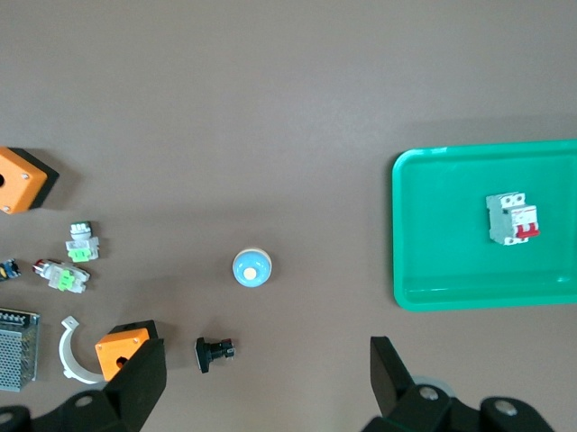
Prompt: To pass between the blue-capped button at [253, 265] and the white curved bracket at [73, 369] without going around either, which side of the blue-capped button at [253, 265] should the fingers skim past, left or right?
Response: Left

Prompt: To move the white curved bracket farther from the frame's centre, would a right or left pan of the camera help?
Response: Right

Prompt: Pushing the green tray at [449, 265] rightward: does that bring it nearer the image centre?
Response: No

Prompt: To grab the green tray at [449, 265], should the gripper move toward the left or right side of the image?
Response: Right

